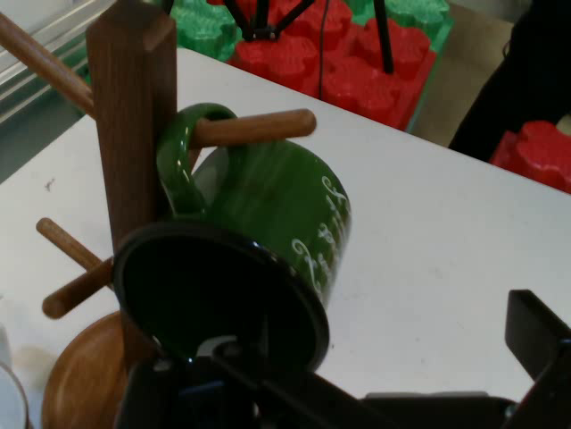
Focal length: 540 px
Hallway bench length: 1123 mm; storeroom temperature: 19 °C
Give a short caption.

Green mug hanging from a wooden rack

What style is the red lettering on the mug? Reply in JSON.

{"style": "cursive", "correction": "the lettering is white, not red"}

I'm trying to tell which is farther from the camera, the spot at pixel (498, 378) or the green mug seen at (268, 215).

Given the spot at pixel (498, 378) and the green mug seen at (268, 215), the farther one from the lens is the spot at pixel (498, 378).

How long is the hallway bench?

1123 mm

Out of the spot at pixel (168, 136) and the spot at pixel (425, 367), which one is the farther away?

Of the spot at pixel (168, 136) and the spot at pixel (425, 367), the more distant from the viewpoint is the spot at pixel (425, 367).

Which is nearer to the camera, would you say: the spot at pixel (430, 32) or the spot at pixel (349, 107)?

When the spot at pixel (430, 32) and the spot at pixel (349, 107) are compared by distance to the camera, the closer is the spot at pixel (349, 107).

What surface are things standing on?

They are standing on a white tabletop.

From where this photo was taken, how far away is the spot at pixel (148, 90)? A rough figure will do.

The spot at pixel (148, 90) appears at a camera distance of 7 inches.

